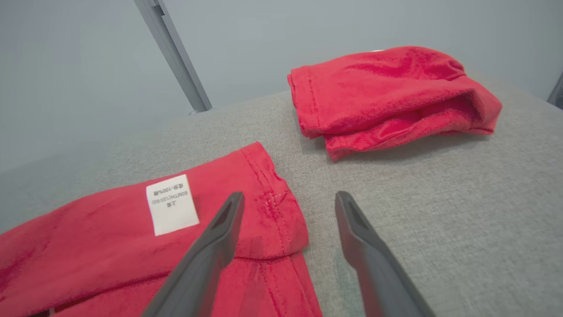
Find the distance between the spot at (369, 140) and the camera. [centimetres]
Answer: About 16.8 centimetres.
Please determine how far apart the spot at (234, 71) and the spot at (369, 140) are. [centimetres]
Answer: Best guess: 49.4 centimetres.
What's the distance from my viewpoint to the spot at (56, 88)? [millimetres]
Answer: 590 millimetres.
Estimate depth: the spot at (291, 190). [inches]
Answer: Roughly 6.7 inches.
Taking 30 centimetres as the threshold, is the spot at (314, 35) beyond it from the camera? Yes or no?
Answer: Yes
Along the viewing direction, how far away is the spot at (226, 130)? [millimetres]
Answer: It's 267 millimetres away.
